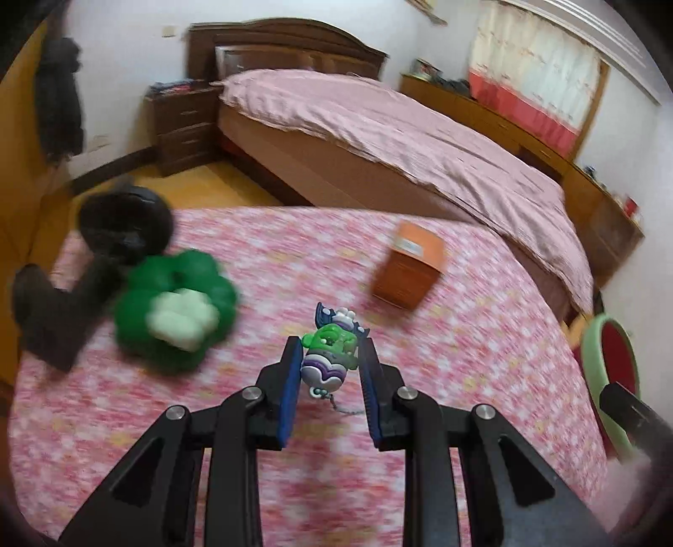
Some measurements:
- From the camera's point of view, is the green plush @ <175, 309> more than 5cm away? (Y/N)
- Y.
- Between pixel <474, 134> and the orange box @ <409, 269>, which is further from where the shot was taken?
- Pixel <474, 134>.
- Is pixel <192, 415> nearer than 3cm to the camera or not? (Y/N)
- N.
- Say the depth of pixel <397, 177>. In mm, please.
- 722mm.
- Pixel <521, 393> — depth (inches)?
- 6.4in.
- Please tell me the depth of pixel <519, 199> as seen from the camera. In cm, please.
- 64.3cm.
